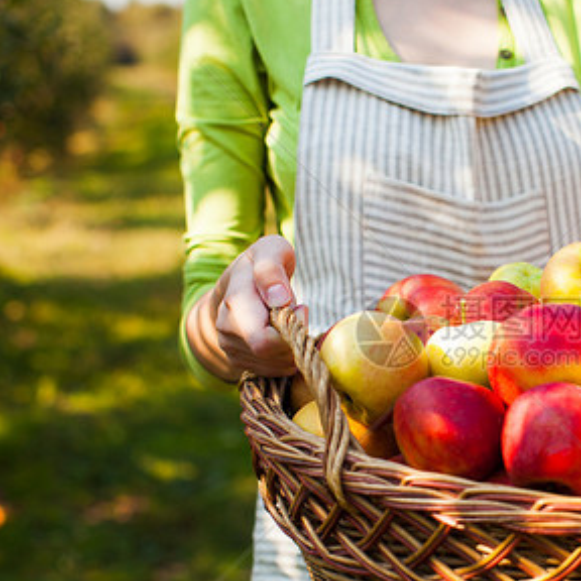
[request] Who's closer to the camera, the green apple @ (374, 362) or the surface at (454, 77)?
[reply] That would be the green apple @ (374, 362).
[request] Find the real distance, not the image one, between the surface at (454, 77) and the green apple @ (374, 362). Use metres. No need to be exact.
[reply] About 0.29 m, straight-line.
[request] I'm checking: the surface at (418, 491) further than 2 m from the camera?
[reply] No
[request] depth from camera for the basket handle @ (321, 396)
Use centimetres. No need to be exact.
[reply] The basket handle @ (321, 396) sits about 81 cm away.
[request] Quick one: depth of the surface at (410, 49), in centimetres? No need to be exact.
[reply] Somewhere near 113 cm.
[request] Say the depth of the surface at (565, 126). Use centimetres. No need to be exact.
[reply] Its depth is about 112 cm.
